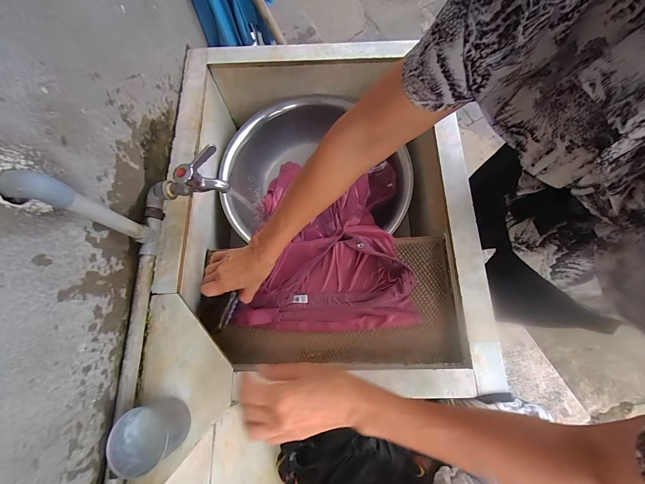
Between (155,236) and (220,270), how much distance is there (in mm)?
107

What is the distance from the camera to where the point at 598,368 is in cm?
103.3

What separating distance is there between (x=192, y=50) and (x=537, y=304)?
0.809 metres

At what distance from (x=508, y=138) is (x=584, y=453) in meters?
0.284

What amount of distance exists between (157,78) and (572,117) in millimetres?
564

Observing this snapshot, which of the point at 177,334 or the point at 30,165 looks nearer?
the point at 30,165

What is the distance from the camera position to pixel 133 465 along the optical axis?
0.339m

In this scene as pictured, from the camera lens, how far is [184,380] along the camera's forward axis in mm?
403

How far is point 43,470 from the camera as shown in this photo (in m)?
0.272

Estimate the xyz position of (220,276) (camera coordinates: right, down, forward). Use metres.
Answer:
(-0.163, 0.055, 0.443)

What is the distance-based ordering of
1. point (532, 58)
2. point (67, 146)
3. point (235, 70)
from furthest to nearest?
point (235, 70) → point (67, 146) → point (532, 58)

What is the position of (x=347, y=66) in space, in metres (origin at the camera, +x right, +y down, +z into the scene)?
(0.051, -0.360, 0.569)

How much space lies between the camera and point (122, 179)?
384mm

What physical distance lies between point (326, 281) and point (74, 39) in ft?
1.481

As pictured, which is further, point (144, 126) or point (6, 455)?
point (144, 126)

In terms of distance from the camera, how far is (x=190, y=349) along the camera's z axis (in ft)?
1.358

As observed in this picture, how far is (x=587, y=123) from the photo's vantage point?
198 mm

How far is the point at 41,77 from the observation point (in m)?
0.277

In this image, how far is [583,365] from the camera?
3.415ft

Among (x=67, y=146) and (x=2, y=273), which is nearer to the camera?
(x=2, y=273)

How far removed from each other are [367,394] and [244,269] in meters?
0.248

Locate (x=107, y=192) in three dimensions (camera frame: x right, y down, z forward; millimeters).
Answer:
(-279, -64, 361)

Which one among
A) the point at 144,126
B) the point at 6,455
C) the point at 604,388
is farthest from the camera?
the point at 604,388
